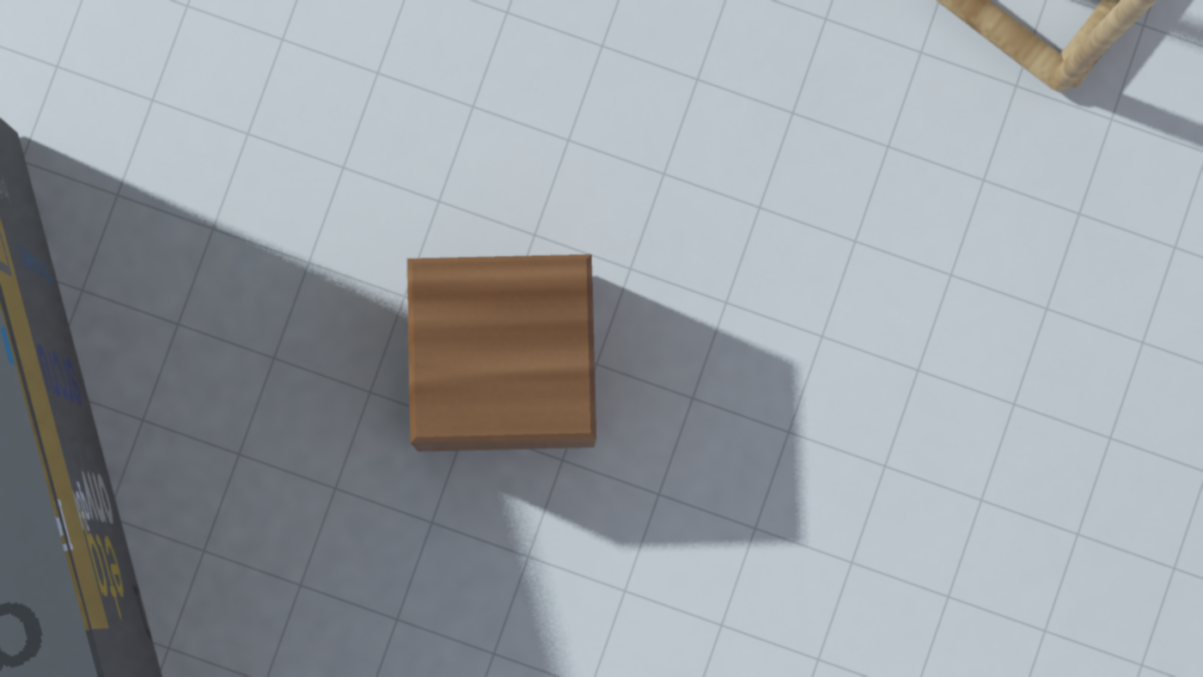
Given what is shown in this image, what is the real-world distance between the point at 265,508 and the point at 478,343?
5.1 centimetres

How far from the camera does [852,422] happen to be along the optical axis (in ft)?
1.661

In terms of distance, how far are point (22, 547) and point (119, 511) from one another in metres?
0.064

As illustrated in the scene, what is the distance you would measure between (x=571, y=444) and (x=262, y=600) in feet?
0.186

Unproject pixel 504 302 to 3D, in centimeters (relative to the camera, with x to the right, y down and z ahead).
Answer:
(-1.5, -0.5, 47.8)

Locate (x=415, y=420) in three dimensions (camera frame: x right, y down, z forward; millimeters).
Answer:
(-28, 13, 477)

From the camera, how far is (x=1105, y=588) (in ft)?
1.655

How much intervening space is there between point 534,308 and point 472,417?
1.9 cm

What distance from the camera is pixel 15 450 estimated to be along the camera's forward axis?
440 millimetres

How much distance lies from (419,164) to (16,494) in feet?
0.330

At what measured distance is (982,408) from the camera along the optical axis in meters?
0.507

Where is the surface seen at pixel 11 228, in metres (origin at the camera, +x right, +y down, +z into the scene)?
(-0.089, -0.017, 0.469)

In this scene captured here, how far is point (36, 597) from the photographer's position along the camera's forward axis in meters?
0.438

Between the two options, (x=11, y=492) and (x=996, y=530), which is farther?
(x=996, y=530)

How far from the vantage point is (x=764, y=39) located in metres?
0.511

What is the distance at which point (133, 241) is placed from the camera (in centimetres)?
50.7

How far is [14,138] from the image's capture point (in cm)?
50.0

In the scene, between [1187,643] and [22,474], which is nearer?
[22,474]

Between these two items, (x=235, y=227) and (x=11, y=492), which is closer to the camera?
(x=11, y=492)

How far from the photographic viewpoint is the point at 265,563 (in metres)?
0.503

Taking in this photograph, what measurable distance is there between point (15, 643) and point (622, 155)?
0.133 meters
